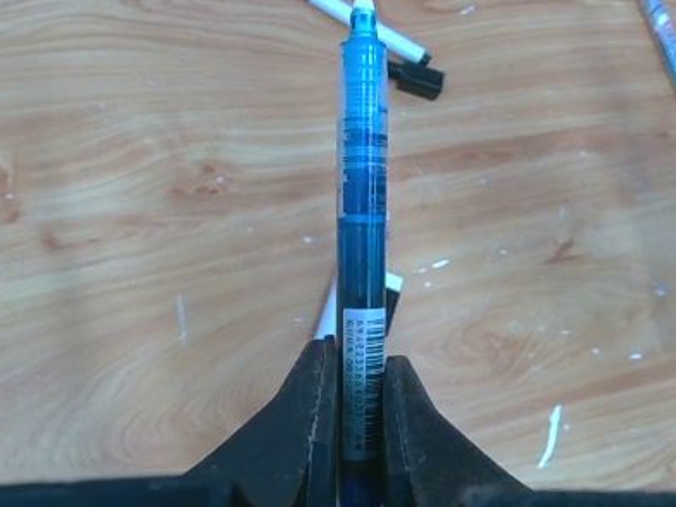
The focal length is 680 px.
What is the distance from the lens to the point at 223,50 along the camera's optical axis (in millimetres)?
344

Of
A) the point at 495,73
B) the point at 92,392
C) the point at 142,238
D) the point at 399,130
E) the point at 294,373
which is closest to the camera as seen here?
the point at 294,373

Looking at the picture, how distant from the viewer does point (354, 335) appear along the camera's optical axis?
12.7cm

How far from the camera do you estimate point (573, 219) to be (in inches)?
14.77

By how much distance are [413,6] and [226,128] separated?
13.1 cm

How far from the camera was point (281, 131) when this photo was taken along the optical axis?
342mm

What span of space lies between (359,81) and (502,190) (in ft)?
0.839

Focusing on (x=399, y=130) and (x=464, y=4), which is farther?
(x=464, y=4)

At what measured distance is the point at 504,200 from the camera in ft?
1.201

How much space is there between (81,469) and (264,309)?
104mm

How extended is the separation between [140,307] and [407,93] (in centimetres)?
17.8

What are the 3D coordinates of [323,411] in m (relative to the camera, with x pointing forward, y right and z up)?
(0.105, -0.002, -0.025)

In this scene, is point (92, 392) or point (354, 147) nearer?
point (354, 147)

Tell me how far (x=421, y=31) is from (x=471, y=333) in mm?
169

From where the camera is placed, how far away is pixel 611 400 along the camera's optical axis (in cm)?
35.5

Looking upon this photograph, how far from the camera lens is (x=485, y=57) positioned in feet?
1.261

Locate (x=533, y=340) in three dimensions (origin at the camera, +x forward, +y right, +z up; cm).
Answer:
(35.1, 10.4, -4.6)

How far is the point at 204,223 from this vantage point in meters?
0.321

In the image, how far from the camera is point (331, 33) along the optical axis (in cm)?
36.2

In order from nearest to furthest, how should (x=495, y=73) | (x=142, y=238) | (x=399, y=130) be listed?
1. (x=142, y=238)
2. (x=399, y=130)
3. (x=495, y=73)

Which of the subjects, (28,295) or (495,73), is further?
(495,73)

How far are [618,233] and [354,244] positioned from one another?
0.298 m

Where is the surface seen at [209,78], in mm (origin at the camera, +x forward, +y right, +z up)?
(339, -63, 86)
